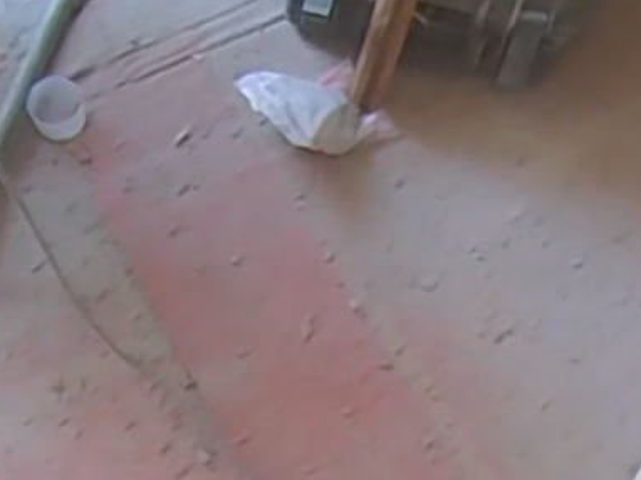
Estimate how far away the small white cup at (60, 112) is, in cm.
96.3
